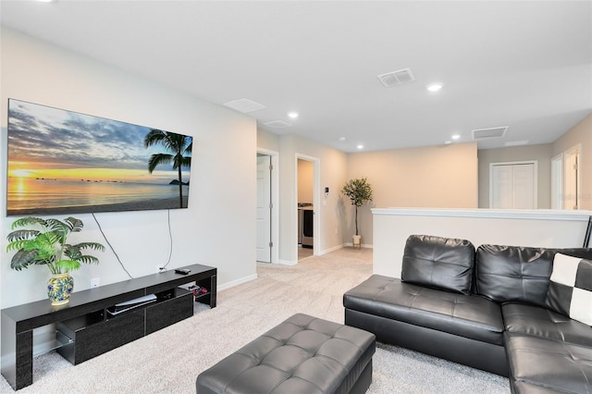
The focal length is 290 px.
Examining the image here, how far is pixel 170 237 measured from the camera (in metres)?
3.23

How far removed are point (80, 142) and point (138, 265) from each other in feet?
4.21

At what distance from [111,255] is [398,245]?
3.29 metres

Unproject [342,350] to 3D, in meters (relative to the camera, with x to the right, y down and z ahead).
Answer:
(0.26, 0.85, 1.59)

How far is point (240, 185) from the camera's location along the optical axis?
13.6 feet

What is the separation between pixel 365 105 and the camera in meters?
3.77

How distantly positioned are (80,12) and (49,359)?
255 cm

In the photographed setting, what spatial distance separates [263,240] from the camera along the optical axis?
557cm

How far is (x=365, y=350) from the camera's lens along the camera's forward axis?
66.2 inches

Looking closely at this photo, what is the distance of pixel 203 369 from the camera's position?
6.85ft

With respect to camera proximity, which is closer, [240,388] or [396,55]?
[240,388]

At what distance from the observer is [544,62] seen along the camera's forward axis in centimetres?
254

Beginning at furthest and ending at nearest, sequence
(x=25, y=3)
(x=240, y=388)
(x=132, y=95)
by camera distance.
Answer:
(x=132, y=95) → (x=25, y=3) → (x=240, y=388)

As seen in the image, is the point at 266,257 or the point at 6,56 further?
the point at 266,257

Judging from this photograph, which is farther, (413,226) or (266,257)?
(266,257)

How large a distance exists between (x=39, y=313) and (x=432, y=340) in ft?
9.13

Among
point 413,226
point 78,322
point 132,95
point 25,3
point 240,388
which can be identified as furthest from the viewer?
point 413,226

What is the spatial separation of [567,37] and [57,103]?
405cm

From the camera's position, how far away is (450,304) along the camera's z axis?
2154 mm

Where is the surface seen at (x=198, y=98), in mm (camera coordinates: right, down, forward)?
(-1203, -1214, 3531)

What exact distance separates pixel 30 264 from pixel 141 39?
1.89 m

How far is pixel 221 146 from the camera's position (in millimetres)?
3826

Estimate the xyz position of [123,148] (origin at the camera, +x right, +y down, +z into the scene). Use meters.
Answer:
(-1.63, -0.46, 2.70)
